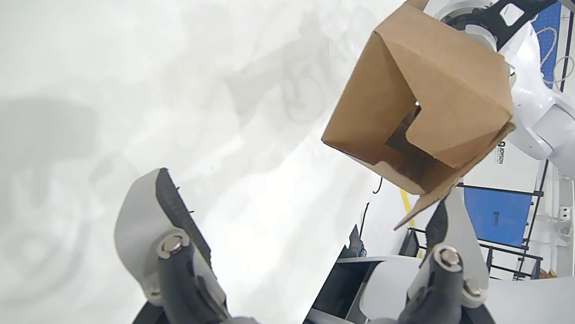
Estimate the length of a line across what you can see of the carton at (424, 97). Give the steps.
Actual size: about 10.7 cm
Edges: (359, 162), (479, 44)
Size in the image = sqrt((479 - 359)^2 + (162 - 44)^2) = 168 px
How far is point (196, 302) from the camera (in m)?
0.068
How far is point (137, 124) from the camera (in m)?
0.178
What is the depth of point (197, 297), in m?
0.069
